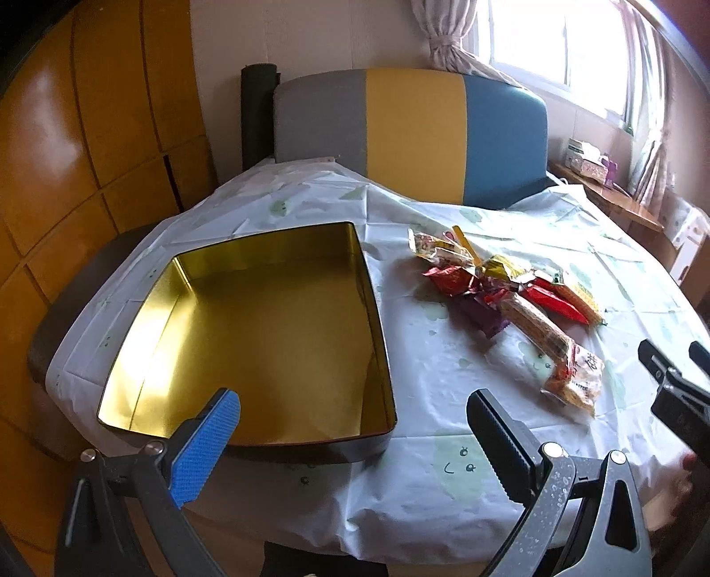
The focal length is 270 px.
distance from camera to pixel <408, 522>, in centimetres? 15.2 cm
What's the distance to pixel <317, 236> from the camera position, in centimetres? 35.8 cm
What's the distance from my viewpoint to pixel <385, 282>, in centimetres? 34.1 cm
